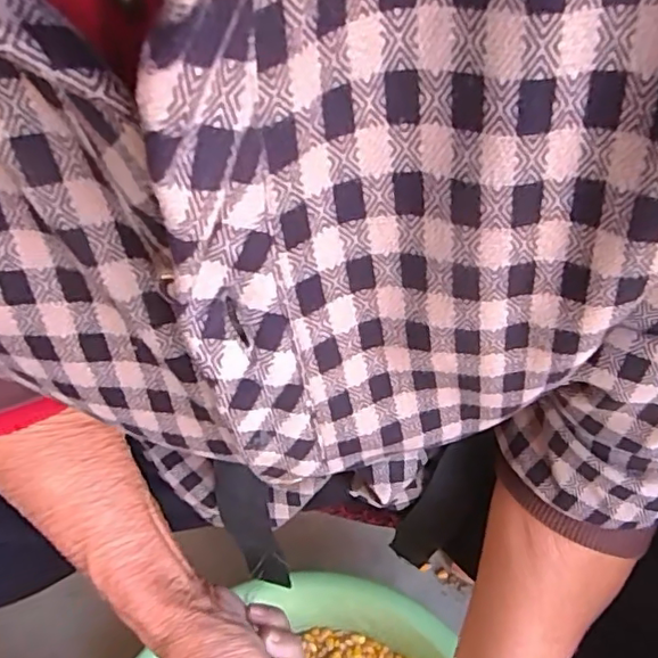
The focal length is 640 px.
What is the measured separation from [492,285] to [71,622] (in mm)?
694

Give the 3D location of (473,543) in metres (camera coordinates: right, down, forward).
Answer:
(0.090, 0.133, 0.373)

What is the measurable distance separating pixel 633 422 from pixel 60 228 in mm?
189

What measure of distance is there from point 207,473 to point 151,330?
0.192 m

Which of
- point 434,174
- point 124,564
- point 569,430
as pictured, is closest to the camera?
point 434,174

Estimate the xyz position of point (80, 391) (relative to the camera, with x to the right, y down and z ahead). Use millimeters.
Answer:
(-80, 23, 228)

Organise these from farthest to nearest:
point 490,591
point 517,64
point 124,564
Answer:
point 124,564 → point 490,591 → point 517,64

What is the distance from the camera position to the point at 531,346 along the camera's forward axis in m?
0.185

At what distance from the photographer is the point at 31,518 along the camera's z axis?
347 millimetres

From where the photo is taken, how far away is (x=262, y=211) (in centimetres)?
15.0

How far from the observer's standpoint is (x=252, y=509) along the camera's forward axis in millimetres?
345

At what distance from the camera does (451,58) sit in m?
0.137

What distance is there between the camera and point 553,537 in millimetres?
277

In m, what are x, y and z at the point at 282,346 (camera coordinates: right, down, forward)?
(-0.011, 0.006, 0.180)

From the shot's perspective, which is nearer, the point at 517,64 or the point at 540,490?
the point at 517,64

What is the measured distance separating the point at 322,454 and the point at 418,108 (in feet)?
0.385

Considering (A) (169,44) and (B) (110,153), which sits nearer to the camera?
(A) (169,44)

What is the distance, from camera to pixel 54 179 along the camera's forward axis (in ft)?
0.552

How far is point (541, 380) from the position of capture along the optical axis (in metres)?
0.198

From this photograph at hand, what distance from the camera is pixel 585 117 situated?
0.446 feet

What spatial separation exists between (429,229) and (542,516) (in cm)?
17.3

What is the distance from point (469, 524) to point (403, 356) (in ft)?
0.661

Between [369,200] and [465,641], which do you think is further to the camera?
[465,641]
